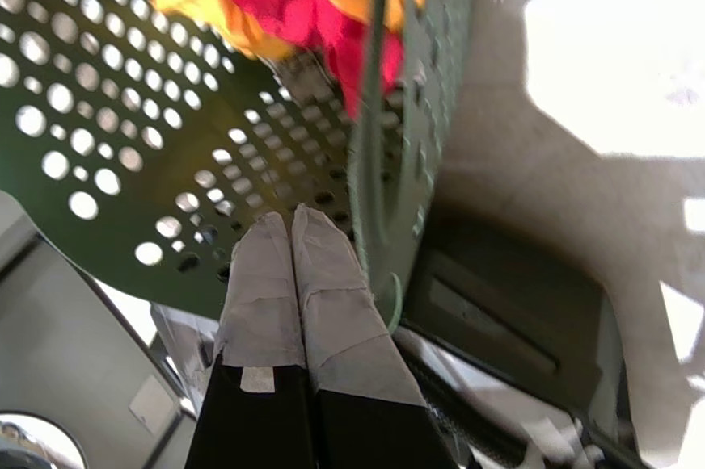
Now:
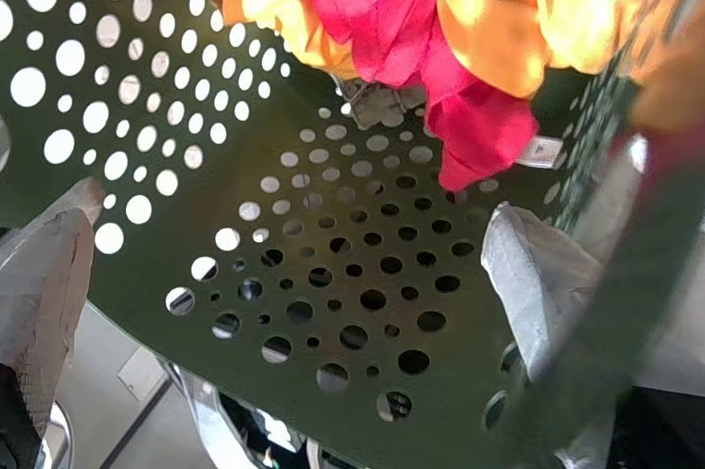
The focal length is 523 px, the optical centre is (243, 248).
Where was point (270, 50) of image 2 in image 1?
[211, 48]
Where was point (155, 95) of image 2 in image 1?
[111, 82]
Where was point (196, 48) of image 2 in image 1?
[143, 44]
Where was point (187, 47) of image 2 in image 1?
[135, 42]
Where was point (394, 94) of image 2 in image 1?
[318, 69]
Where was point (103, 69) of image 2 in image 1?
[62, 58]
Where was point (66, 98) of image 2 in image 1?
[31, 80]
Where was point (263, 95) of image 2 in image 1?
[211, 87]
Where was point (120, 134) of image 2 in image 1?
[83, 114]
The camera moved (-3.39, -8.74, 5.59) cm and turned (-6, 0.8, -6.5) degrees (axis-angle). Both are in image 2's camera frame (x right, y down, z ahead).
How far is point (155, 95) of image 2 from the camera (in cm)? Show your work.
In image 1: (111, 82)
Lens distortion: small
Without the rotation = (111, 82) rotated by (6, -0.8, 6.5) degrees = (121, 4)
Disparity in y = 4 - 95 = -91 px
Pixels from centre = 4 - 248 = -244 px
Depth = (focal length · move down - pixels from centre · move ahead) / disparity = (523 · (-8.74) - (-244) · 5.59) / (-91) = (-4571.02 - (-1363.96)) / (-91) = -3207.06 / (-91) = 35.2 cm
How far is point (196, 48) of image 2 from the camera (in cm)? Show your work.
In image 1: (143, 44)
Lens distortion: small
Without the rotation = (143, 44) rotated by (6, -0.8, 6.5) degrees = (158, -34)
Disparity in y = -34 - 48 = -82 px
Pixels from centre = -34 - 248 = -282 px
Depth = (focal length · move down - pixels from centre · move ahead) / disparity = (523 · (-8.74) - (-282) · 5.59) / (-82) = (-4571.02 - (-1576.38)) / (-82) = -2994.64 / (-82) = 36.5 cm
